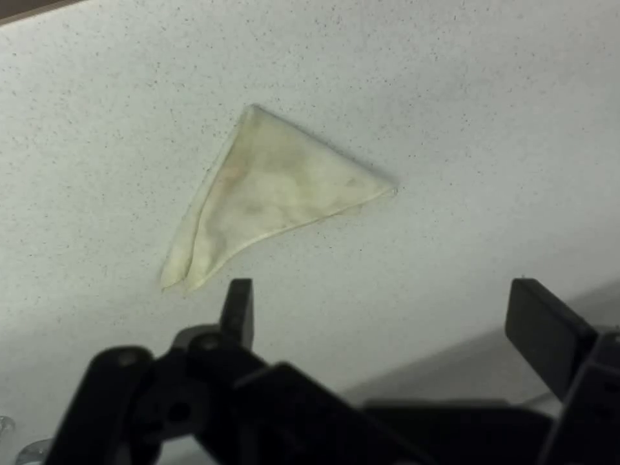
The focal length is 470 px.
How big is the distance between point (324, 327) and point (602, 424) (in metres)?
0.58

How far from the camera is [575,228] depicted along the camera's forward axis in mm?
703

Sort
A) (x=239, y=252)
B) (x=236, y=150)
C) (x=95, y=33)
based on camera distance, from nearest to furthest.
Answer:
(x=95, y=33)
(x=236, y=150)
(x=239, y=252)

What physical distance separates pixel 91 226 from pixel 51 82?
0.14 meters

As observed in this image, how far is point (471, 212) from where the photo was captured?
2.013ft

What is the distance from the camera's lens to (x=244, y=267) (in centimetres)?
54.3

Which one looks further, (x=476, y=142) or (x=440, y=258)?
(x=440, y=258)

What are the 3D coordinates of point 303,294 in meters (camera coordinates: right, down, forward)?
(-0.009, 0.079, 0.602)

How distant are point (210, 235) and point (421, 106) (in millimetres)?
255

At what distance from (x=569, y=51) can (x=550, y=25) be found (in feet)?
0.15

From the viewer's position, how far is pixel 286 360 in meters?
0.66

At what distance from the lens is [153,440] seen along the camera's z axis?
11.1cm

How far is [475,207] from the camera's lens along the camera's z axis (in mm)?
611

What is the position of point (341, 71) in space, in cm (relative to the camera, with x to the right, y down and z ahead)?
(2.9, -15.2, 44.8)

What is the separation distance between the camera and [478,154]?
0.56 m

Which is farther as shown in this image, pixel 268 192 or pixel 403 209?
pixel 403 209

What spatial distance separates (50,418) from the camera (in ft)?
1.93

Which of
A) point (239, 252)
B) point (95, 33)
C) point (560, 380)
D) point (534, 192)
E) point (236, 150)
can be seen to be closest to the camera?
point (560, 380)

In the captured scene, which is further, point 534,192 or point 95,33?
point 534,192

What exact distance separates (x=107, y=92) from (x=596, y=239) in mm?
702

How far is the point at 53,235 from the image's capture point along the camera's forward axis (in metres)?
0.45

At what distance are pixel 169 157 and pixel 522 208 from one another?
0.46 m

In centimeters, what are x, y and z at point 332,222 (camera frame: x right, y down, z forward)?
(2.6, -1.2, 55.0)
